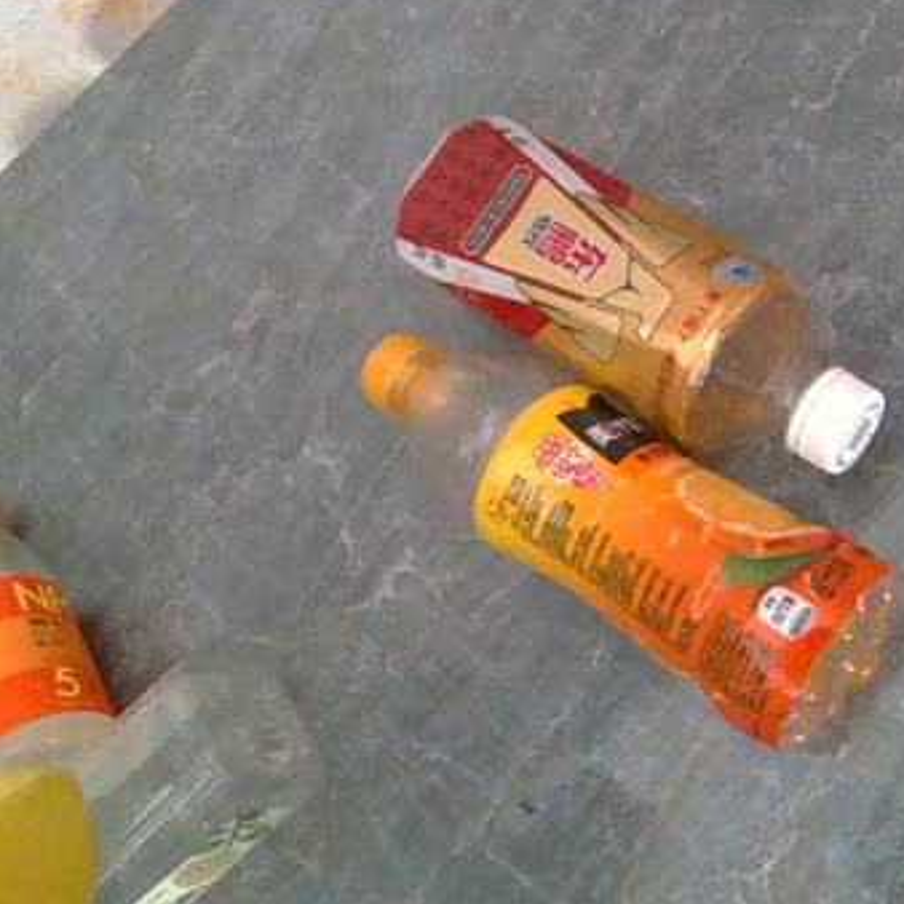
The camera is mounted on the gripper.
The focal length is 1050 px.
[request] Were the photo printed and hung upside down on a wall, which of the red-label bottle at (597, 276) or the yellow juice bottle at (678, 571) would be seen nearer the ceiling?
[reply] the yellow juice bottle
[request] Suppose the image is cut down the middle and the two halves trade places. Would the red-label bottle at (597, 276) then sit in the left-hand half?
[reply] yes
